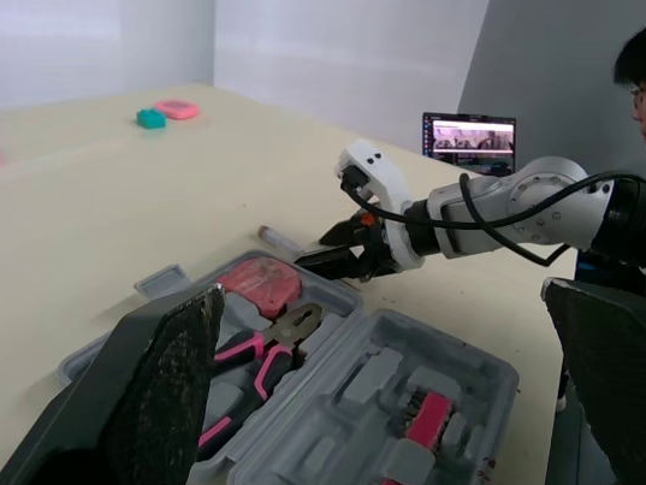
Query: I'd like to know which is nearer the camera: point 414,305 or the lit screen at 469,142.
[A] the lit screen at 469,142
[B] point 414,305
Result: B
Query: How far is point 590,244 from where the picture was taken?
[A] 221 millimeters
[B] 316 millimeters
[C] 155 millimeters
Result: B
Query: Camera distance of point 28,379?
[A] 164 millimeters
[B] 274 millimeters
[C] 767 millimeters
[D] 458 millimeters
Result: B
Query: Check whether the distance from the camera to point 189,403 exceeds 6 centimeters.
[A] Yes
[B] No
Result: A
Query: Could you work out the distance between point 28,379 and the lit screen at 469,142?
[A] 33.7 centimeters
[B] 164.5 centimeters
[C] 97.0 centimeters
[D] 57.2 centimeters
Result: C
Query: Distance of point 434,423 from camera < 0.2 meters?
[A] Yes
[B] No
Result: B
